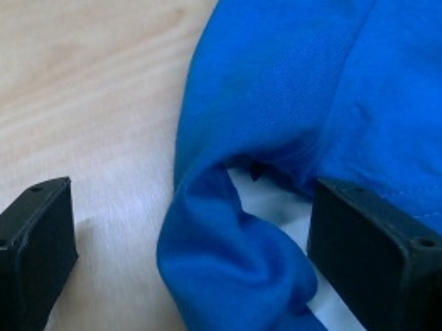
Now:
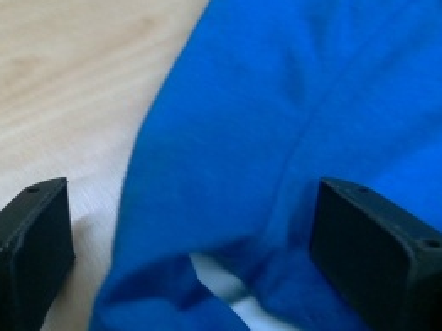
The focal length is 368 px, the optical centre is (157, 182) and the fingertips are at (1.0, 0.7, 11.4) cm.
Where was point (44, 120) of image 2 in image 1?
[84, 101]
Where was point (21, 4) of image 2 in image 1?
out of view
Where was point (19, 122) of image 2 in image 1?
[60, 102]
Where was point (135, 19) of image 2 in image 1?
[168, 10]
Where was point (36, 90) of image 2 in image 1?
[75, 73]
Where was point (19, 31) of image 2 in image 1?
[58, 20]
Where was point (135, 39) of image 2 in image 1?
[169, 28]
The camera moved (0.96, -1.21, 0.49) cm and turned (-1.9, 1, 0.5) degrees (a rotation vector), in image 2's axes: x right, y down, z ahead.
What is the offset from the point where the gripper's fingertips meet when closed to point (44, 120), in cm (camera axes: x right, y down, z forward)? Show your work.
Same point in image 1: (84, 101)
Lens distortion: small
With the camera's turn undone = (84, 101) rotated by (1.9, -1, -0.5) degrees = (76, 88)
Disparity in x = 76 - 44 = 32 px
Pixels from centre = 76 - 157 = -81 px
Depth = (focal length * move right - pixels from centre * move ahead) / disparity = (368 * 0.96 - (-81) * 0.49) / 32 = (353.28 - (-39.69)) / 32 = 392.97 / 32 = 12.3 cm
Right of the camera = (x - centre x) * depth / focal length = (44 - 157) * 12.3 / 368 = -3.8 cm
Down from the camera = (y - centre y) * depth / focal length = (120 - 182) * 12.3 / 368 = -2.1 cm
From the fingertips = (right, down, depth) - fingertips = (-3.8, -2.1, 12.3) - (1.0, 0.7, 11.4) = (-4.8, -2.8, 0.9) cm
Between the fingers? no
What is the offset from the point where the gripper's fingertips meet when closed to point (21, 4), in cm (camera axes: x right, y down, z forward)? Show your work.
Same point in image 1: out of view, so can't triangulate
Depth by eye: about 14.5 cm
Right of the camera = (x - centre x) * depth / focal length = (21 - 157) * 14.5 / 368 = -5.4 cm
Down from the camera = (y - centre y) * depth / focal length = (4 - 182) * 14.5 / 368 = -7.0 cm
From the fingertips = (right, down, depth) - fingertips = (-5.4, -7.0, 14.5) - (1.0, 0.7, 11.4) = (-6.4, -7.7, 3.1) cm
Between the fingers? no
